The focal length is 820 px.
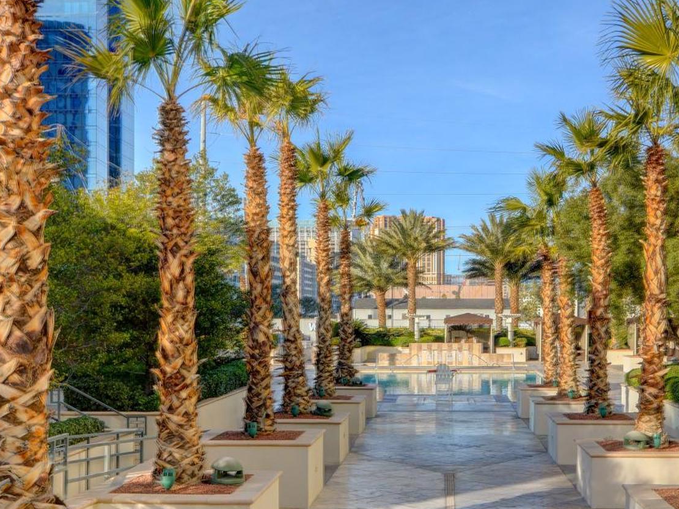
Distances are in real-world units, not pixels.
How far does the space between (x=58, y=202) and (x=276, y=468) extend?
18.9 ft

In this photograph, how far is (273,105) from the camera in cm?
1625

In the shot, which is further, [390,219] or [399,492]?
[390,219]

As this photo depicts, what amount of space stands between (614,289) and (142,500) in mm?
16425

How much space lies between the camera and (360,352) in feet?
158

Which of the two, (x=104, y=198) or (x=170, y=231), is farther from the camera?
(x=104, y=198)

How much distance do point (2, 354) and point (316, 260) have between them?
1650cm

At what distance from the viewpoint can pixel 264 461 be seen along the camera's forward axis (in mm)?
13288

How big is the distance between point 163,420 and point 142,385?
10955 mm

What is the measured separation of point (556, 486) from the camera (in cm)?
1394

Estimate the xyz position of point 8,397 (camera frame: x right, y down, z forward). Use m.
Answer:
(-2.61, 1.15, 6.85)

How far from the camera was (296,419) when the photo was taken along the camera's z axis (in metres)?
16.7

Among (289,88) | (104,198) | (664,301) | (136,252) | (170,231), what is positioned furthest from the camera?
(104,198)

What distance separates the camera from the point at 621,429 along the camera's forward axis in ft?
51.0

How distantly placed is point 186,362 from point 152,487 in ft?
5.19

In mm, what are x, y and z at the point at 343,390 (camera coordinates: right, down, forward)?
(144, 3981, 23860)

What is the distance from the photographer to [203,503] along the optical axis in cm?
936

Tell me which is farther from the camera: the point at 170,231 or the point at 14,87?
the point at 170,231

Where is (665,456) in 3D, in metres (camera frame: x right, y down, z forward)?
(4.93, 3.06, 11.79)

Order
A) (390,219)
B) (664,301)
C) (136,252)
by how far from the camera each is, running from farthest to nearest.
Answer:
(390,219) > (136,252) > (664,301)

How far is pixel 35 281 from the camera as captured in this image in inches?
277

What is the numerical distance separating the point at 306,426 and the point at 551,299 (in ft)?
37.0

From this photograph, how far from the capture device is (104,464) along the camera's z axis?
1454cm
